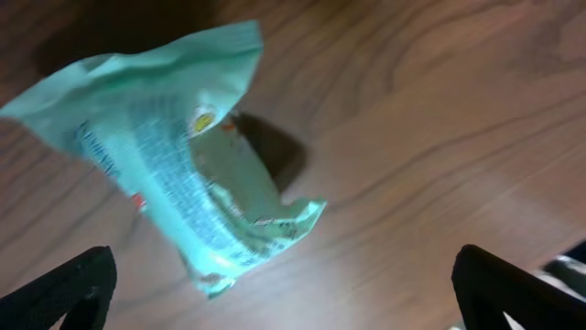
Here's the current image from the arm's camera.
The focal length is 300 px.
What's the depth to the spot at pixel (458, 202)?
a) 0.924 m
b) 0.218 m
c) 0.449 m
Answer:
b
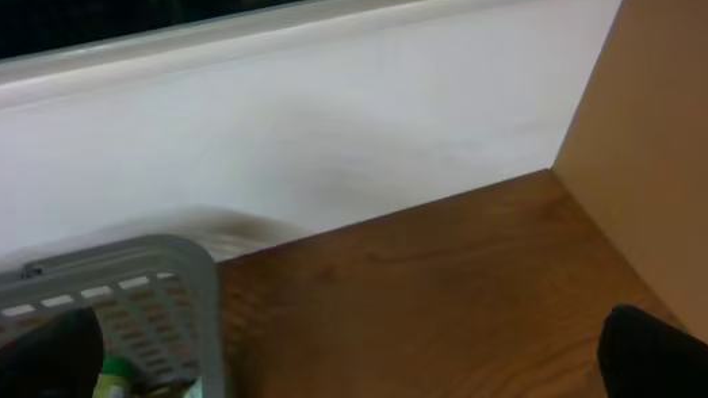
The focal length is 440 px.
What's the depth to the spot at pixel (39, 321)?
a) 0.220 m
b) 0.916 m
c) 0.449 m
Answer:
c
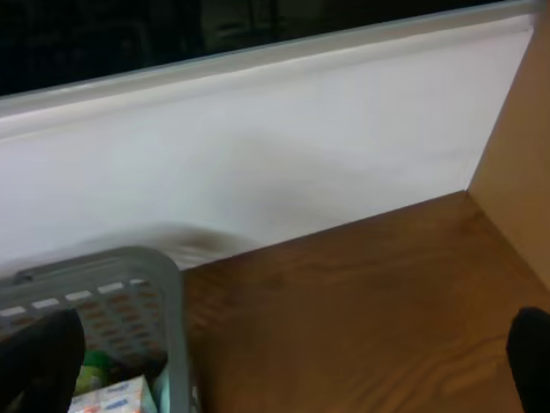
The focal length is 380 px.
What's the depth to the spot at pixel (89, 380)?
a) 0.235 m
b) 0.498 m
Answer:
b
